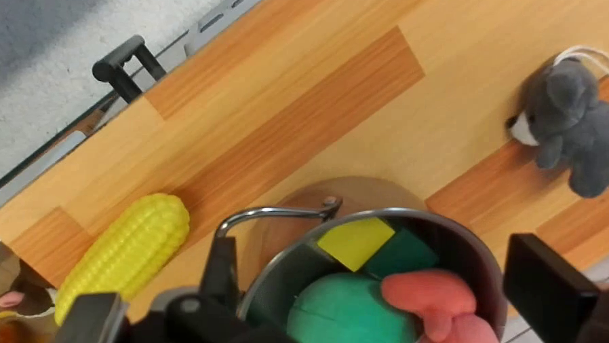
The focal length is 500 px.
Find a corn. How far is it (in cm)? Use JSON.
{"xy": [144, 236], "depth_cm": 23.8}
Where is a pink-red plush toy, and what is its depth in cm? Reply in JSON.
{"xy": [430, 292], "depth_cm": 24.6}
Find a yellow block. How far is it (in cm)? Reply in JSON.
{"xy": [352, 241], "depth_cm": 26.0}
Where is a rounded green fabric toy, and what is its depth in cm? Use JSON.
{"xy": [346, 325], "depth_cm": 24.8}
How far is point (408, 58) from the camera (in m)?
0.255
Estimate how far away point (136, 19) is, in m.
0.745
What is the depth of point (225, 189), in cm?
26.7
